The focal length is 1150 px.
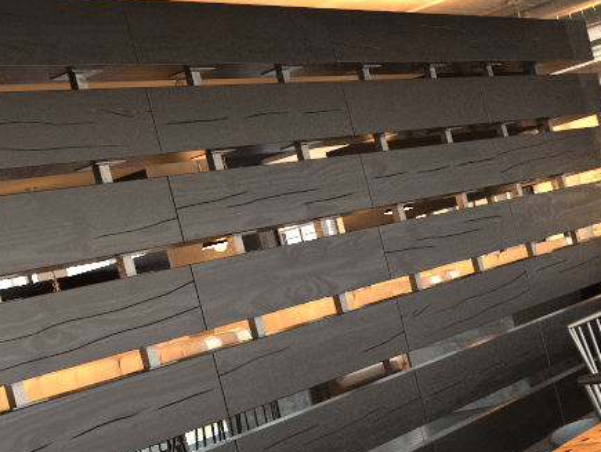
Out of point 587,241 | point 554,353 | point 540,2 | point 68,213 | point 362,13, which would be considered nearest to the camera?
point 68,213

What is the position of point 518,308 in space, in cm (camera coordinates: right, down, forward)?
(127, 50, 685)

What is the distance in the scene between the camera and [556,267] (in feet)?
23.7

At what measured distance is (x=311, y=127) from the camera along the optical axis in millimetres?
5945

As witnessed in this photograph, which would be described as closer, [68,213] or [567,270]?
[68,213]

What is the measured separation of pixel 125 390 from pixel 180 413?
0.27 metres

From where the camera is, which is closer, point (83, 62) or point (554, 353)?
point (83, 62)

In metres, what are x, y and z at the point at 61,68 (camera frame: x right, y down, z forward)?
(-0.89, -0.63, 5.10)

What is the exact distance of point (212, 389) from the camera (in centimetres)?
521

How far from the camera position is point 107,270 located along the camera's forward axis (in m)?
11.6

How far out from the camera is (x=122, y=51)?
5.26 m

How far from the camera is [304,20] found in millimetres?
6072

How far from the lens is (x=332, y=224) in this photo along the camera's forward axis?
58.0 ft

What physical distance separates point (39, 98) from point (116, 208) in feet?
1.66

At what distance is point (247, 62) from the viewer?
574 centimetres

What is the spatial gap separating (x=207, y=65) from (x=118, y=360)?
152 centimetres

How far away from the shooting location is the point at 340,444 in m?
5.64

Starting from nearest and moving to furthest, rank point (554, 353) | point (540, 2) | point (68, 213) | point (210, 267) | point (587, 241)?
point (68, 213) < point (210, 267) < point (554, 353) < point (587, 241) < point (540, 2)

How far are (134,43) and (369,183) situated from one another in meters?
1.43

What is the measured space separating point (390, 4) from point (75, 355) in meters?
4.11

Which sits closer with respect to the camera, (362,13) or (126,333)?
(126,333)

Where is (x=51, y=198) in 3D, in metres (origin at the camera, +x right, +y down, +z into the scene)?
(-0.89, -0.11, 4.89)

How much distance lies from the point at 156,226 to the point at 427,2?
3.72 metres
